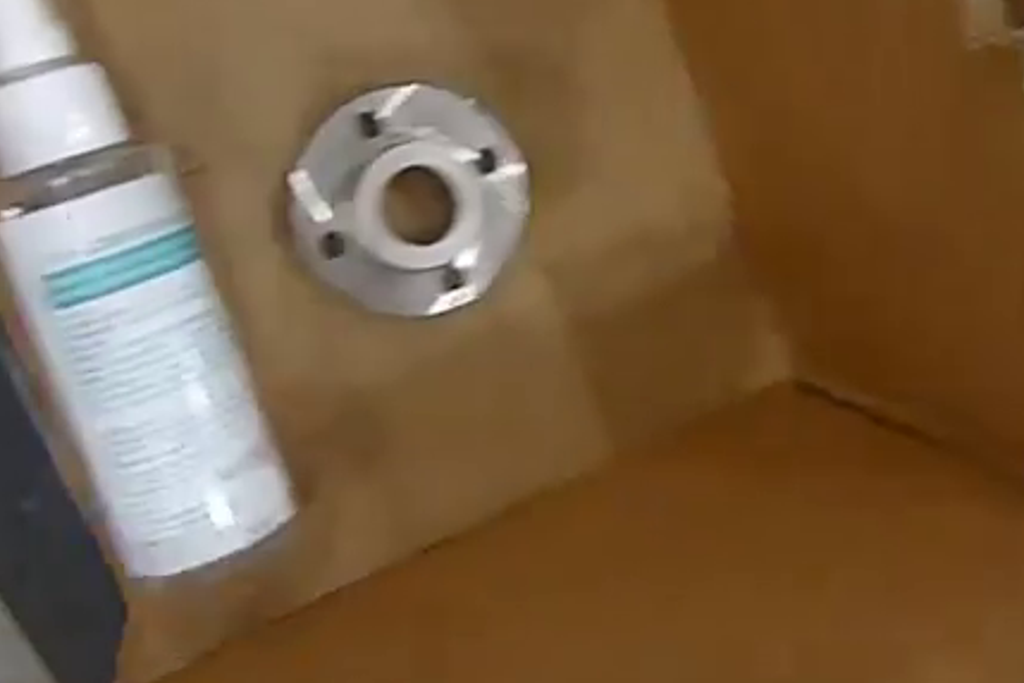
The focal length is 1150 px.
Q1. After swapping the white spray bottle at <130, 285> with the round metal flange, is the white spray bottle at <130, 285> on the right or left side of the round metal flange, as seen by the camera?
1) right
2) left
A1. 1

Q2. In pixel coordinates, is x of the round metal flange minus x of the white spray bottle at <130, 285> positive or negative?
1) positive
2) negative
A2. 1

